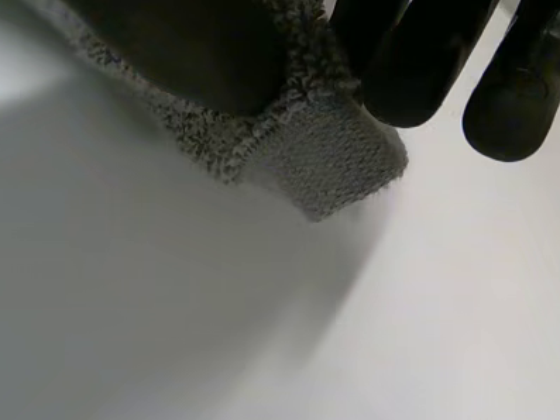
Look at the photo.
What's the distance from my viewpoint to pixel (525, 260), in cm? 27.1
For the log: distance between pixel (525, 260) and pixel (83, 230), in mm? 217
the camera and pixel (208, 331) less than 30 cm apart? Yes
